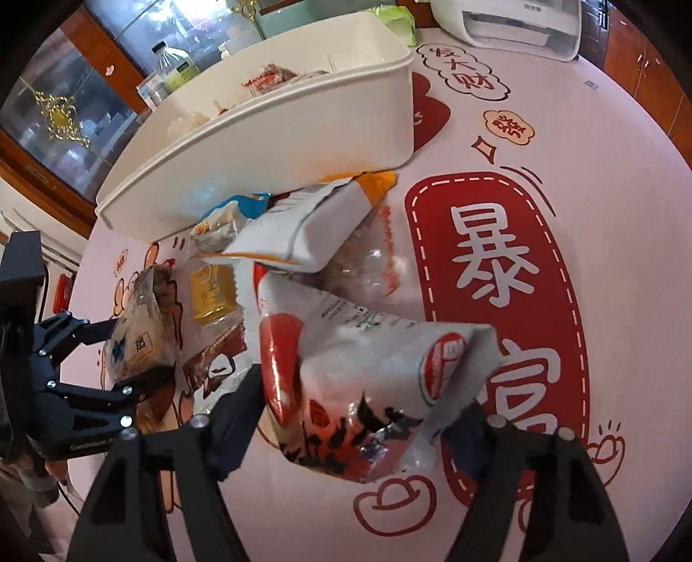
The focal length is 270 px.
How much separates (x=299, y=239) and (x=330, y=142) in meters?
0.094

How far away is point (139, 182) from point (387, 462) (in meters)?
0.233

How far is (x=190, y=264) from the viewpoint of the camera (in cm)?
20.2

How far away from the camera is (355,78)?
99 mm

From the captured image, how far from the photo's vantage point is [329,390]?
0.238 ft

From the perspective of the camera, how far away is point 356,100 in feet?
0.372

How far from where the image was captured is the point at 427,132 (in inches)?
7.15

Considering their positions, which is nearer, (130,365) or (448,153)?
(130,365)

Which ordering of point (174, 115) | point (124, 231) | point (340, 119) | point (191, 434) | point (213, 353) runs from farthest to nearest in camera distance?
point (174, 115) → point (124, 231) → point (213, 353) → point (340, 119) → point (191, 434)

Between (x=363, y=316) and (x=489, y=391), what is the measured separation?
0.267 feet

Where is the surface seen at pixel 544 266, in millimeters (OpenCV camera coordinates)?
(118, -18, 125)

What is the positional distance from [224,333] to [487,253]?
173 mm

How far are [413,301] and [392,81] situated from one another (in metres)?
0.121

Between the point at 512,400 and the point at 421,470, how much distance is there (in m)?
0.059

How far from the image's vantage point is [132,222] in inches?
7.36

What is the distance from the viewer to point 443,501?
101 mm

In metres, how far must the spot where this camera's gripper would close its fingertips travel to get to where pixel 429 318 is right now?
0.050

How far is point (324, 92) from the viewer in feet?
0.351

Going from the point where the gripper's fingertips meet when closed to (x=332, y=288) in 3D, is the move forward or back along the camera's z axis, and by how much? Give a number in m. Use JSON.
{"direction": "forward", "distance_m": 0.027}

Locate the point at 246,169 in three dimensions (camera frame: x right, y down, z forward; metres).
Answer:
(-0.069, -0.089, 0.159)

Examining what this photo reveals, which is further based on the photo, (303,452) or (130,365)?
(130,365)

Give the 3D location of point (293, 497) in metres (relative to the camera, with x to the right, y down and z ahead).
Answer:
(-0.031, 0.117, 0.120)

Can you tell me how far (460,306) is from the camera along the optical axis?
133 millimetres

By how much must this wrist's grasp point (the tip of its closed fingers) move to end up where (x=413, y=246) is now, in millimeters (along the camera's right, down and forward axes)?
(39, -67, 23)

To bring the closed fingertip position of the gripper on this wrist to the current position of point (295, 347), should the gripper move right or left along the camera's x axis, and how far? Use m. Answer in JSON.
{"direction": "left", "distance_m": 0.018}

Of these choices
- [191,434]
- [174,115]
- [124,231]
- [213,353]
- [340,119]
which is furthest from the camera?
[174,115]

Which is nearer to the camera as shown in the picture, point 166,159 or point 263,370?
point 263,370
